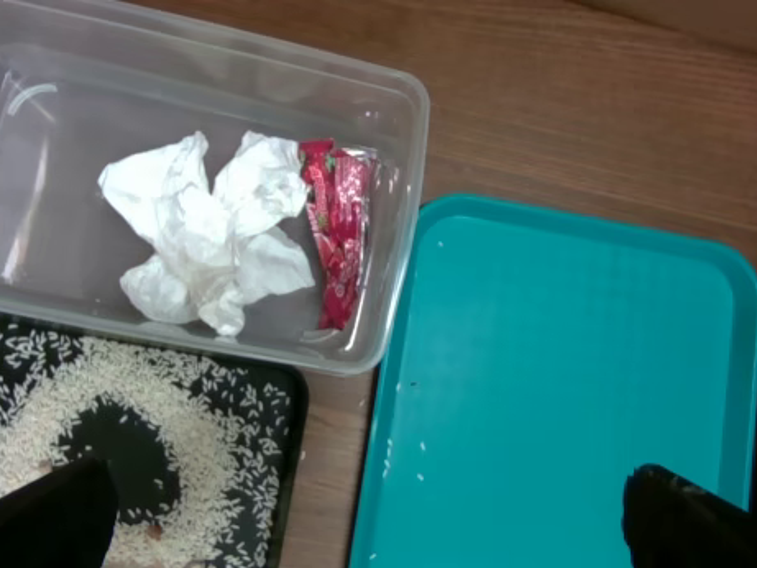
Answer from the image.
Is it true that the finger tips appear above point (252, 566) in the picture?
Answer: yes
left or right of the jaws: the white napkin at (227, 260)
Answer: left
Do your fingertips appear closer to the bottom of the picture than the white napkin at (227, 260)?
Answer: yes
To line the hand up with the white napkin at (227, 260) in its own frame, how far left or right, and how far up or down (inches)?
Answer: 3.9 to the left; 2.5 down
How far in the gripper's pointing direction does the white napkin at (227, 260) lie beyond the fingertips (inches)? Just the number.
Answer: 10.4
